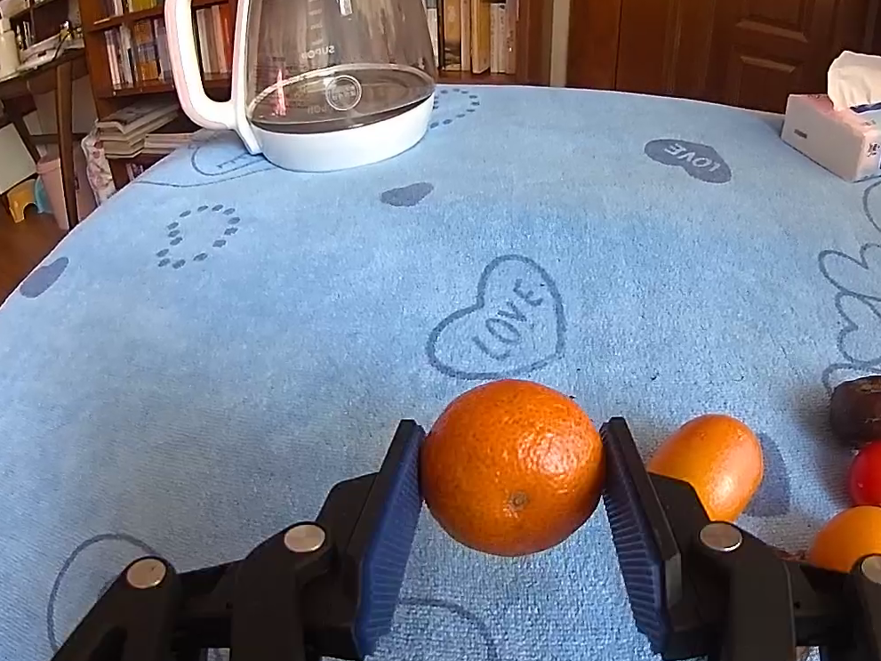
> How broad is the orange seen at (515, 467)? Give it in mm. No need to be exact. Format: JSON
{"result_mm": 37}
> Along the viewing direction, how far away is the tissue box seen at (860, 141)? Give it in mm. No need to be exact. Format: JSON
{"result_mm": 365}
> How far away does the dark brown round fruit seen at (875, 407) sit from the point where this was shot? Give it in mm. No need to be exact. Format: JSON
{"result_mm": 167}
> Please tell me the depth of the orange seen at (515, 467) as seen from the camera. Give it in mm. No need to be exact. Format: JSON
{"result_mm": 100}
